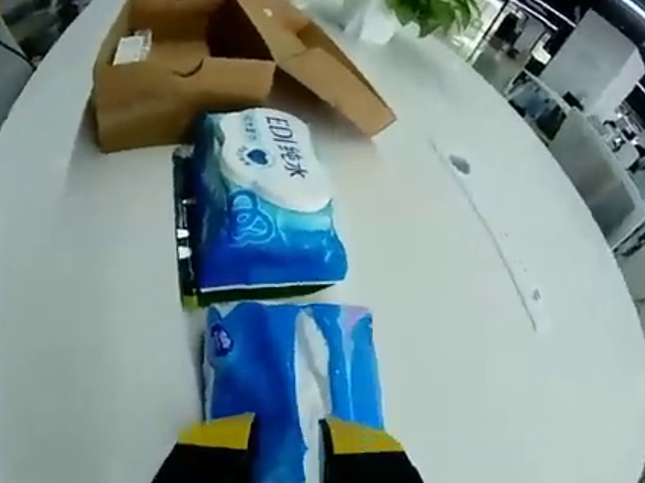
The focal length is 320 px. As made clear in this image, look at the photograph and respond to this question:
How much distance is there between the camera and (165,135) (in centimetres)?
25.5

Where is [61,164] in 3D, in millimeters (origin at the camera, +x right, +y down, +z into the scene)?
(-234, -77, 216)

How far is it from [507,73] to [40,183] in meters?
6.165

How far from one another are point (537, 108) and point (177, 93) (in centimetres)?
467.8

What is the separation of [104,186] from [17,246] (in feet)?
0.300

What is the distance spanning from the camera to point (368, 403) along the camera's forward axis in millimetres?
142

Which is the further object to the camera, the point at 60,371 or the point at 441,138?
the point at 441,138

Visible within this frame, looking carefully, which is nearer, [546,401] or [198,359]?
[198,359]

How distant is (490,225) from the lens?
0.380 meters

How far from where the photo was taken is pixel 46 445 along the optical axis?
10.8cm

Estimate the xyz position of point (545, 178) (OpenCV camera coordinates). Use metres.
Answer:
(0.515, -0.155, 0.603)

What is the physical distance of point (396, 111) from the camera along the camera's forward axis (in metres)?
0.459

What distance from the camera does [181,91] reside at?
225 mm

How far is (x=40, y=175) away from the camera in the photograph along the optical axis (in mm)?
202

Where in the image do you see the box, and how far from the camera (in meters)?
(215, 67), 0.220 meters

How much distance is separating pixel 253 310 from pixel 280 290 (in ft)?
0.197

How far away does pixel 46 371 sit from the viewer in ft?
0.437

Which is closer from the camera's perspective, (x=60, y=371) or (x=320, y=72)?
(x=60, y=371)
